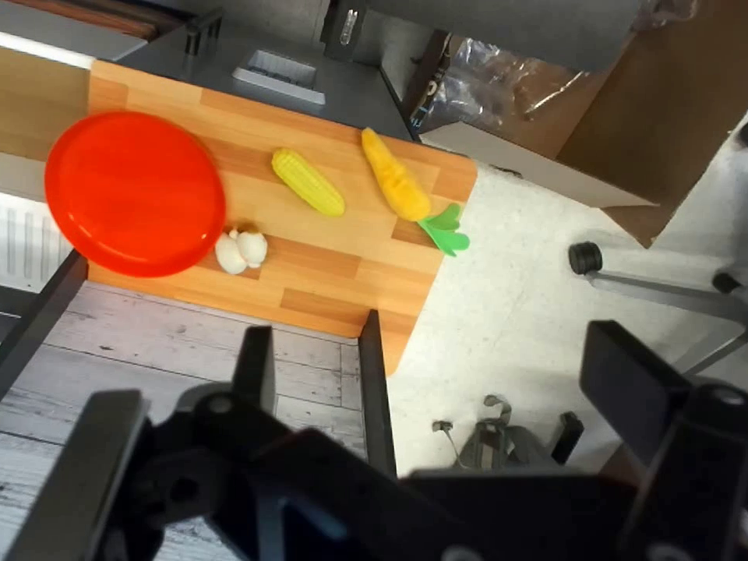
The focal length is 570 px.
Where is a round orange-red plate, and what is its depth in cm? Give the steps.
Position in the image: (135, 192)
Edges: (44, 194), (224, 194)
Size in the image = 224 − 44 = 180 px
Actual size ≈ 18.2 cm
Distance = focal length × actual size ÷ size in the image = 570 × 18.2 ÷ 180 = 57.6 cm
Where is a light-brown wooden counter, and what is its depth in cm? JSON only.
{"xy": [335, 259], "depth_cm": 63.9}
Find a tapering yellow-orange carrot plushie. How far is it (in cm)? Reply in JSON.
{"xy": [394, 181], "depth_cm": 56.7}
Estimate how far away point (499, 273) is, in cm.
124.2
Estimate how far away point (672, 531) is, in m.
0.071
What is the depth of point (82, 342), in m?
0.555
